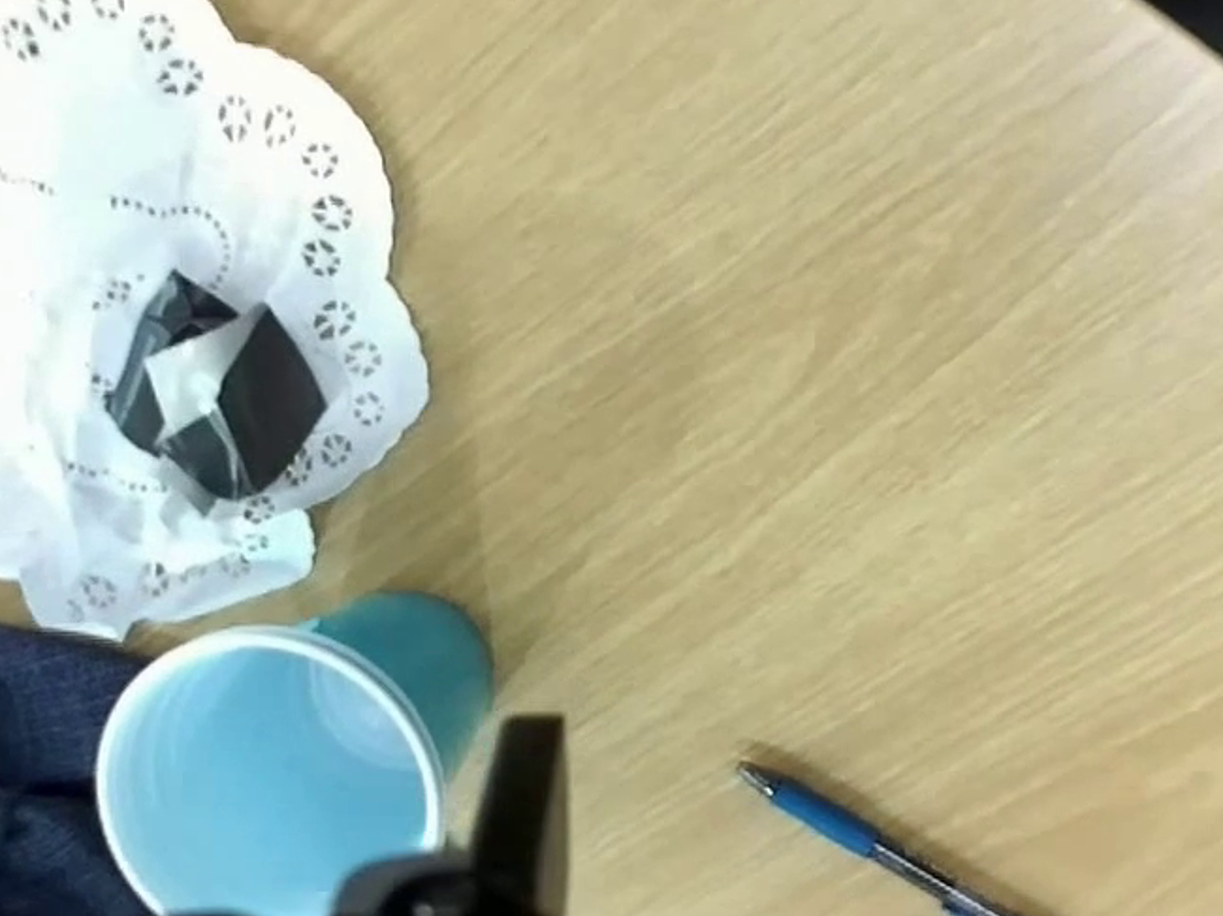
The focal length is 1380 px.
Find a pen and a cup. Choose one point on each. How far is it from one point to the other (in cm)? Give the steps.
Pen: at (826, 819), depth: about 47.7 cm
Cup: at (292, 730), depth: about 46.9 cm
Offset in the image plane: about 18.5 cm
Depth offset = 47.7 - 46.9 = 0.8 cm
Distance = sqrt(offset in the image plane^2 + depth offset^2) = sqrt(18.5^2 + 0.8^2) = 18.5 cm
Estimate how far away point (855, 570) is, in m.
0.465
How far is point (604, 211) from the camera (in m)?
0.442
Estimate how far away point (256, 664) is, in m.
0.434
